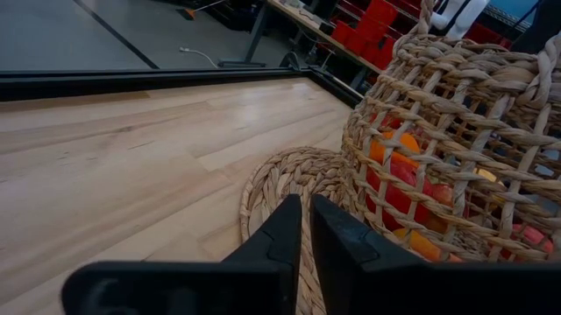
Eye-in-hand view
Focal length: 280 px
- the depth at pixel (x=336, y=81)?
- 32 in
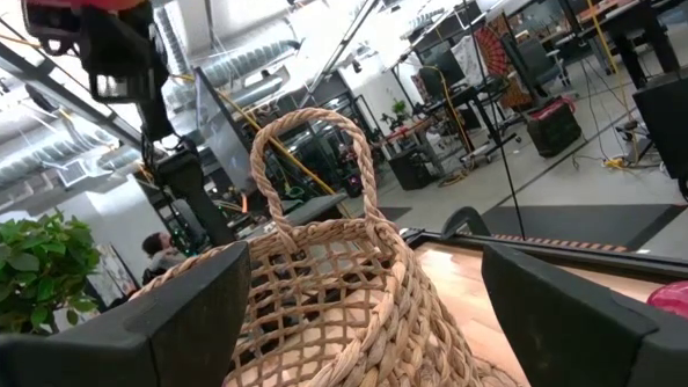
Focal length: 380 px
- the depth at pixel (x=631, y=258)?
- 16 in
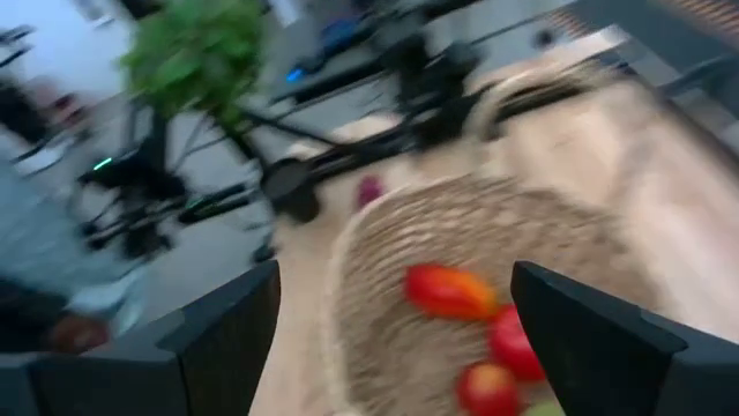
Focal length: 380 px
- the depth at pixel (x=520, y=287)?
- 4 in
